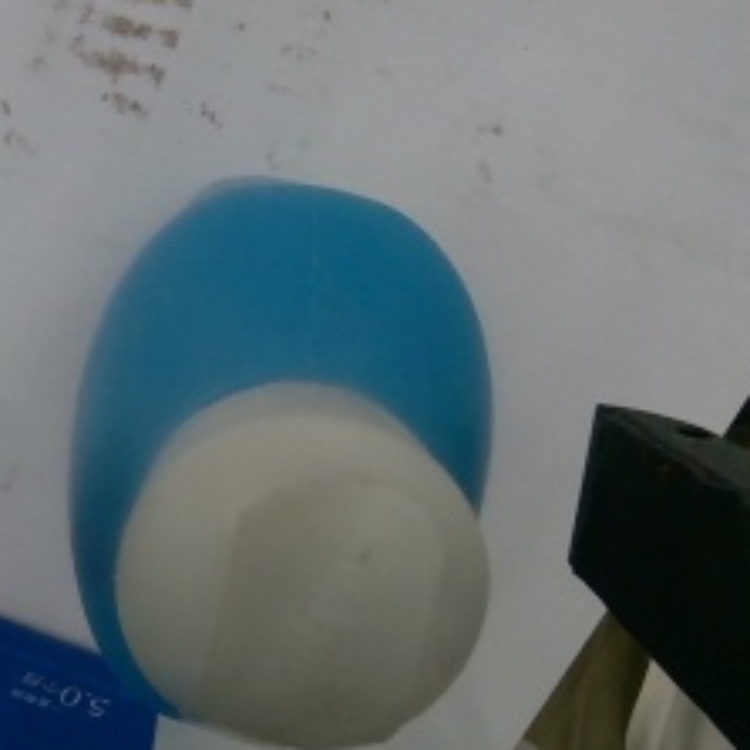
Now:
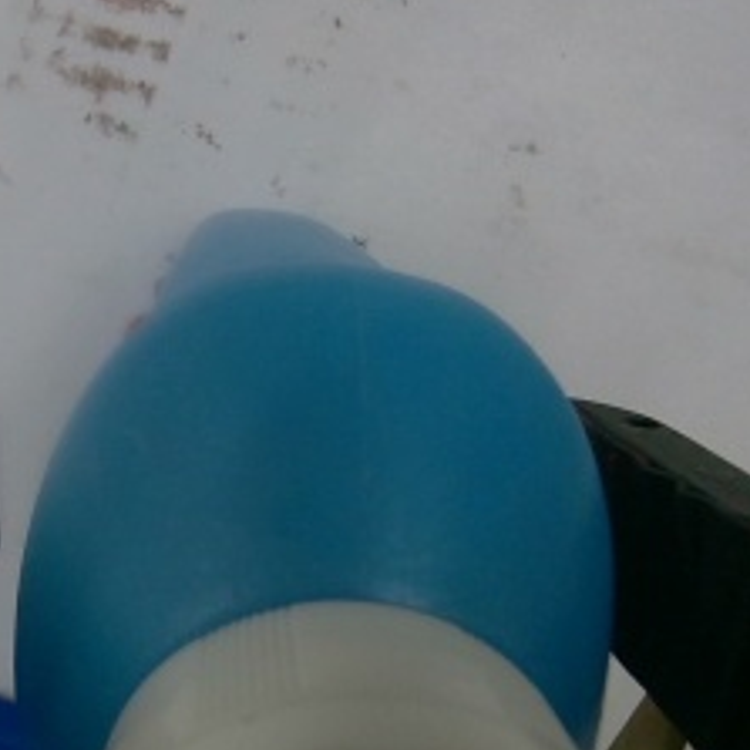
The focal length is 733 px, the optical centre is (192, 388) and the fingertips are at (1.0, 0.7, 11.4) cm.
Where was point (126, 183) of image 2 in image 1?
[137, 155]
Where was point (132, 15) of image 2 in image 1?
[145, 5]
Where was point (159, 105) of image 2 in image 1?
[168, 87]
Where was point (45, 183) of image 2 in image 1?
[65, 154]
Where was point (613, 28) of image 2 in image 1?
[570, 25]
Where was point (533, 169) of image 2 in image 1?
[498, 149]
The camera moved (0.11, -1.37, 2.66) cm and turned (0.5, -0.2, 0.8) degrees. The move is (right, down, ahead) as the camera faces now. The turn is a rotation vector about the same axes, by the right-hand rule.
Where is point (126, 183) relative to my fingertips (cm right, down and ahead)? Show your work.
Same point in image 1: (137, 155)
Lens distortion: small
With the camera's turn undone = (137, 155) rotated by (-0.5, 0.2, -0.8) degrees = (137, 163)
Disparity in y = 163 - 183 = -20 px
Pixels from centre = 163 - 388 = -225 px
Depth = (focal length × move down - pixels from centre × move ahead) / disparity = (733 × (-1.37) - (-225) × 2.66) / (-20) = (-1004.21 - (-598.5)) / (-20) = -405.71 / (-20) = 20.3 cm
Right of the camera = (x - centre x) × depth / focal length = (126 - 192) × 20.3 / 733 = -1.8 cm
Down from the camera = (y - centre y) × depth / focal length = (183 - 388) × 20.3 / 733 = -5.7 cm
Offset = (right, down, depth) - fingertips = (-1.8, -5.7, 20.3) - (1.0, 0.7, 11.4) = (-2.8, -6.4, 8.9) cm
Between the fingers? no
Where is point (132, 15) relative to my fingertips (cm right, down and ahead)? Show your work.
Same point in image 1: (145, 5)
Lens distortion: small
With the camera's turn undone = (145, 5) rotated by (-0.5, 0.2, -0.8) degrees = (143, 14)
Disparity in x = 143 - 132 = 11 px
Pixels from centre = 143 - 192 = -49 px
Depth = (focal length × move right - pixels from centre × move ahead) / disparity = (733 × 0.11 - (-49) × 2.66) / 11 = (80.63 - (-130.34)) / 11 = 210.97 / 11 = 19.2 cm
Right of the camera = (x - centre x) × depth / focal length = (132 - 192) × 19.2 / 733 = -1.6 cm
Down from the camera = (y - centre y) × depth / focal length = (15 - 388) × 19.2 / 733 = -9.8 cm
Offset = (right, down, depth) - fingertips = (-1.6, -9.8, 19.2) - (1.0, 0.7, 11.4) = (-2.6, -10.5, 7.8) cm
Between the fingers? no
